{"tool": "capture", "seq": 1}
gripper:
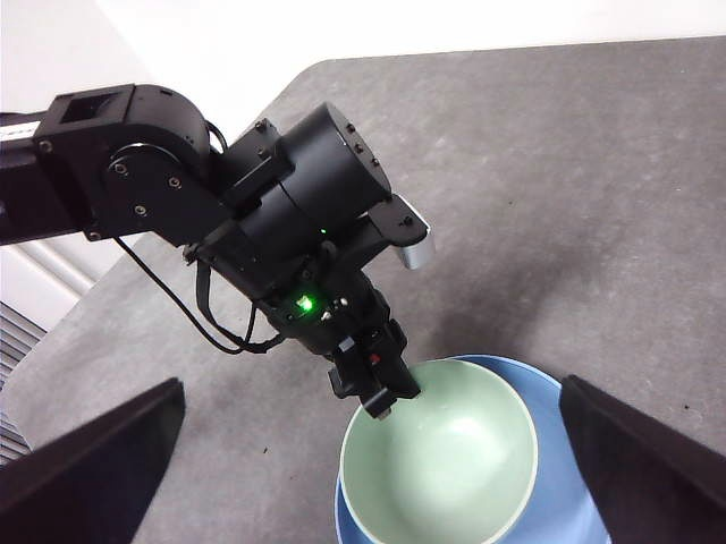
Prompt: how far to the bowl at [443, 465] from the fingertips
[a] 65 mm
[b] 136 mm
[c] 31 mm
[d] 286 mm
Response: d

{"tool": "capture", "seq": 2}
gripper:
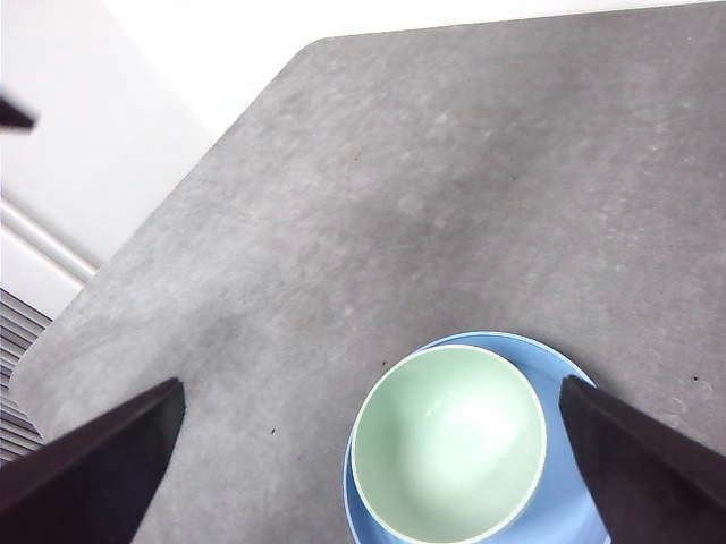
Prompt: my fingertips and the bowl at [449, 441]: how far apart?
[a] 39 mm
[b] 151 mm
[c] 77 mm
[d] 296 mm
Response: d

